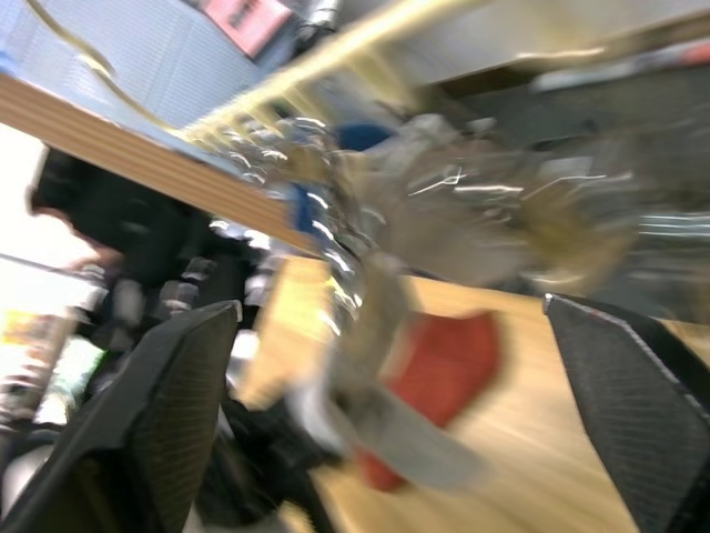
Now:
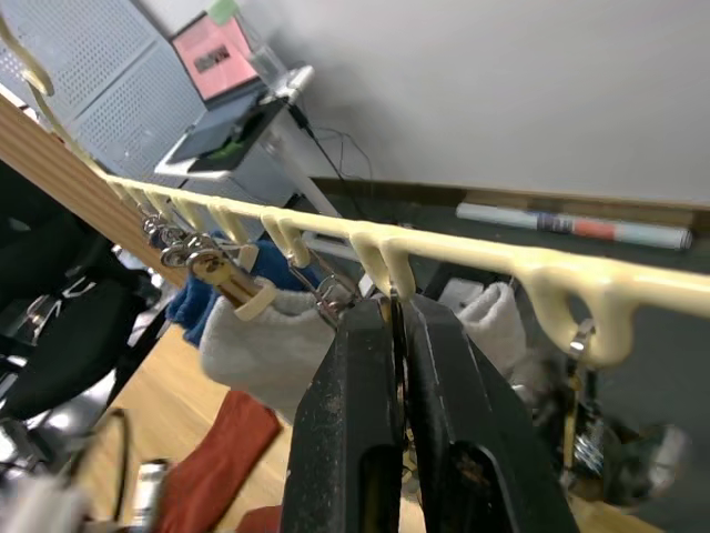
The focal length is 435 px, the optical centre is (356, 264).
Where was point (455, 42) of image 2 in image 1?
out of view
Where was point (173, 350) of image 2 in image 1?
[283, 295]
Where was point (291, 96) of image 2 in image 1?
[328, 19]
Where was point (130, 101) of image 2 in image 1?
[184, 82]
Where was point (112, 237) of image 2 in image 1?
[201, 204]
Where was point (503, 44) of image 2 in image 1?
out of view
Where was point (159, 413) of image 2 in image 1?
[286, 350]
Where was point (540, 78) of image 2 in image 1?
out of view
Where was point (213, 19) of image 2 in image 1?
out of view
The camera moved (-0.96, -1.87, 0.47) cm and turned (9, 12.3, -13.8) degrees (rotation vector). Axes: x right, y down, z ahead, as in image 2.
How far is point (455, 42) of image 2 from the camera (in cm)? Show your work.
Same point in image 1: out of view, so can't triangulate
Estimated depth ≈ 88.4 cm
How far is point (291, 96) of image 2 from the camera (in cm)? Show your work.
Same point in image 1: (328, 19)
Lens distortion: small
Corrected for the turn = (328, 19) rotated by (-9, -12.3, 13.8) degrees = (287, 87)
Shift in y = 87 - 96 = -9 px, too small to triangulate
Estimated depth ≈ 103.2 cm
